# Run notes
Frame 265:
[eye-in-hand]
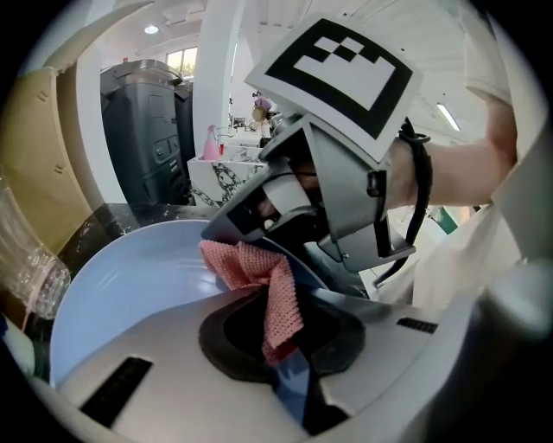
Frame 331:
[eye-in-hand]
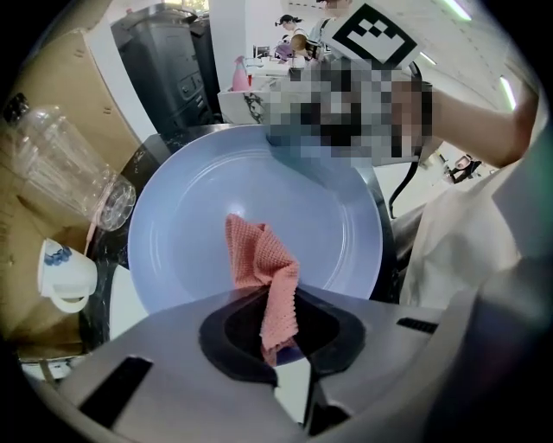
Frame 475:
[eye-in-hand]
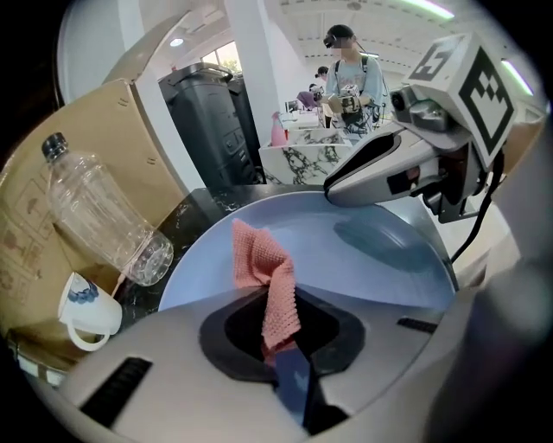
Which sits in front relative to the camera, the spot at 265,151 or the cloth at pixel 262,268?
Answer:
Pretty sure it's the cloth at pixel 262,268.
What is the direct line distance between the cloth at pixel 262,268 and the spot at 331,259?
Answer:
Roughly 2.8 in.
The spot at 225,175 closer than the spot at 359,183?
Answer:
no
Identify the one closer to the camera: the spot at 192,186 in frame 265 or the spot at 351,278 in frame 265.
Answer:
The spot at 351,278 in frame 265 is nearer.
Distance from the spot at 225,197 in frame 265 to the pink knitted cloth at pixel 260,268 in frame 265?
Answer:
Around 24.8 in, point to point.
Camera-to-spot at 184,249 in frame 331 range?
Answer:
4.8 in, roughly.
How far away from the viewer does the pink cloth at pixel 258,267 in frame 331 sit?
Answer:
Roughly 4.1 in.
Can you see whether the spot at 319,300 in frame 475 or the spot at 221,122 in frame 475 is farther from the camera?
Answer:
It's the spot at 221,122 in frame 475.
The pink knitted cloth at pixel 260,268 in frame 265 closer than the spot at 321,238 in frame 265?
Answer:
yes
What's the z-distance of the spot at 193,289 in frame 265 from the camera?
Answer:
3.9 in, roughly.
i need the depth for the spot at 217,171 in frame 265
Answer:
Approximately 21.6 in.
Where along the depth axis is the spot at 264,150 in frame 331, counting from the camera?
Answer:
Roughly 6.6 in from the viewpoint.
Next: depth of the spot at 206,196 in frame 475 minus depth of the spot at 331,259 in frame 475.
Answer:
It's 5.5 in farther away.
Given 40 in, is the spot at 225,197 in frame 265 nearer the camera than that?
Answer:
yes
